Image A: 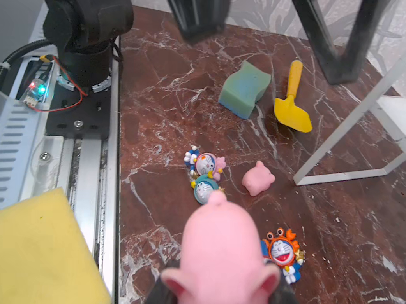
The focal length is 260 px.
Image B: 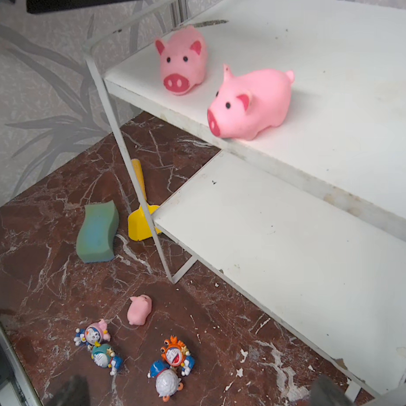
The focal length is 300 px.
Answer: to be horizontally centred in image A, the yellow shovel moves left.
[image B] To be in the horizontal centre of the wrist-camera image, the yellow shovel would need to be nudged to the right.
